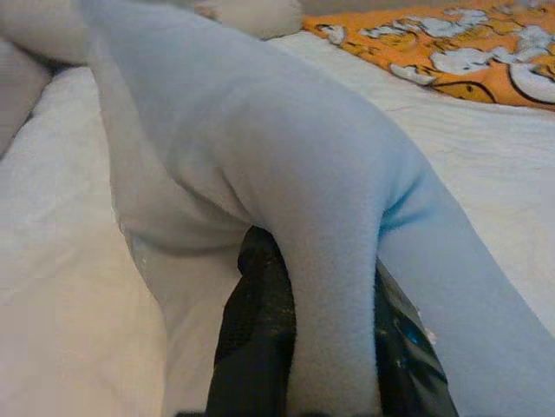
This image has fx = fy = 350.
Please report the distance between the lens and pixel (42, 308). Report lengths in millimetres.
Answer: 320 mm
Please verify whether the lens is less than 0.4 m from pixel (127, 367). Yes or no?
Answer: yes
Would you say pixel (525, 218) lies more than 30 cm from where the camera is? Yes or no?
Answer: yes
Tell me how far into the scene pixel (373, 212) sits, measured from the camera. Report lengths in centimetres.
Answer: 6.6 cm
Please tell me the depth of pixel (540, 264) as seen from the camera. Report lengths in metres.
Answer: 0.339 m
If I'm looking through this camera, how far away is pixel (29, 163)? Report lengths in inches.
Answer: 20.6 in
